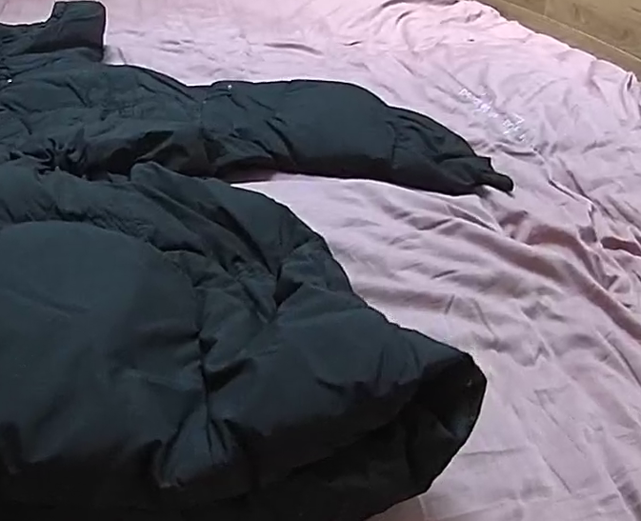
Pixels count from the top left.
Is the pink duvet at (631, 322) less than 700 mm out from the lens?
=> yes
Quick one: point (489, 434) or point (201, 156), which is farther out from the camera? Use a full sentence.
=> Of point (201, 156) and point (489, 434), the more distant from the viewpoint is point (201, 156).
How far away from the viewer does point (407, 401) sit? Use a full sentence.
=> Measured from the camera, point (407, 401) is 233 mm away.
